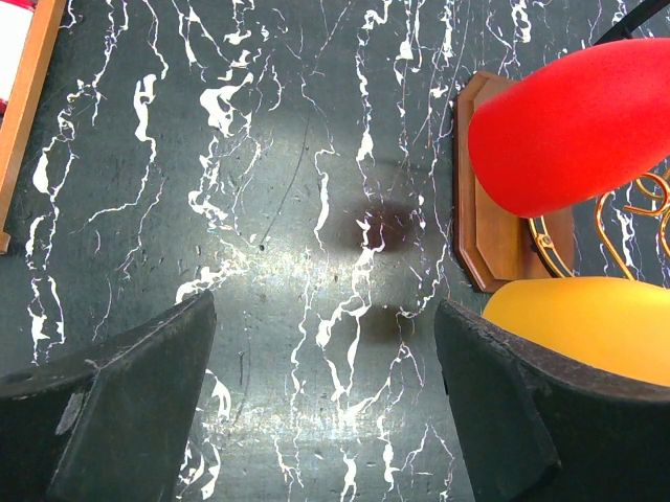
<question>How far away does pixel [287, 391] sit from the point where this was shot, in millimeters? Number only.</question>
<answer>306</answer>
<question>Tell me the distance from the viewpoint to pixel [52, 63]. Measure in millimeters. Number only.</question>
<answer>281</answer>
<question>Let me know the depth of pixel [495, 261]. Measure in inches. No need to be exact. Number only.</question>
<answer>14</answer>
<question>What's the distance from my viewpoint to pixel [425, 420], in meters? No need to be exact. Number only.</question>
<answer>0.34</answer>
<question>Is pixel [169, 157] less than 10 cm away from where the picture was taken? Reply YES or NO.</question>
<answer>NO</answer>
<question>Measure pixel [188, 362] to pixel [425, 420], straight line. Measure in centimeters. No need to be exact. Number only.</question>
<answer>27</answer>
